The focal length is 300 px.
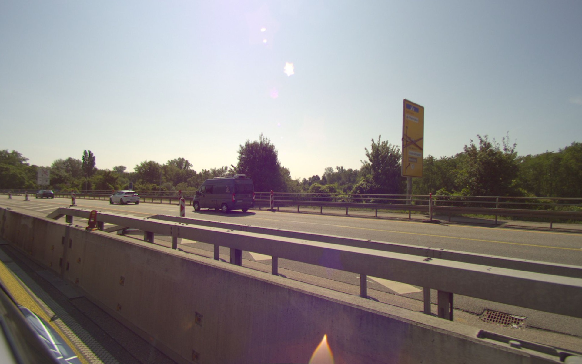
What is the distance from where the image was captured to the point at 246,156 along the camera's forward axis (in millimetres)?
30811

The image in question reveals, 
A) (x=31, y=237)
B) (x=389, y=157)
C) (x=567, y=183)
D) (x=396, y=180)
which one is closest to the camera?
(x=31, y=237)

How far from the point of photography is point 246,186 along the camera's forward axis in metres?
20.0

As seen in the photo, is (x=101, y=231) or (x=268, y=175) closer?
(x=101, y=231)

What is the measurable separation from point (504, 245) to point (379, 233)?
4.05m

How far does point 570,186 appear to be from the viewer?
70.0m

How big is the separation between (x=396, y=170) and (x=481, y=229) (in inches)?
484

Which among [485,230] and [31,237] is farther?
[485,230]

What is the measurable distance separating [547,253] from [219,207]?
17669mm

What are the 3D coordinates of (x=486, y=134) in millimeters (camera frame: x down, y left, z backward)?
(-2885, -12810, -19339)

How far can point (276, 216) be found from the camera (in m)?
19.4

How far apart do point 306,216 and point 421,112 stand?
1128 centimetres

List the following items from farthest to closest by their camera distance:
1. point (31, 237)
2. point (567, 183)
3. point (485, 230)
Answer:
point (567, 183) → point (485, 230) → point (31, 237)

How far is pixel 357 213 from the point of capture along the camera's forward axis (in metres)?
21.0

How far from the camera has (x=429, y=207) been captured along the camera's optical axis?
15984mm

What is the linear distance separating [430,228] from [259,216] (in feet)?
33.6

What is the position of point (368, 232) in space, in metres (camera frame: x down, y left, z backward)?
(2.06, -3.38, -12.44)

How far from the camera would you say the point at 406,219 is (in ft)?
56.2

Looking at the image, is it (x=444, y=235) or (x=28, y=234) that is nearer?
(x=28, y=234)

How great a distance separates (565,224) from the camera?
14124mm

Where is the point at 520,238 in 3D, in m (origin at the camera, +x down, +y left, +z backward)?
(1.99, -8.31, -10.72)

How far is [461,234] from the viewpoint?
37.8ft

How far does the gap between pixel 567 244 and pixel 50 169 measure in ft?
313
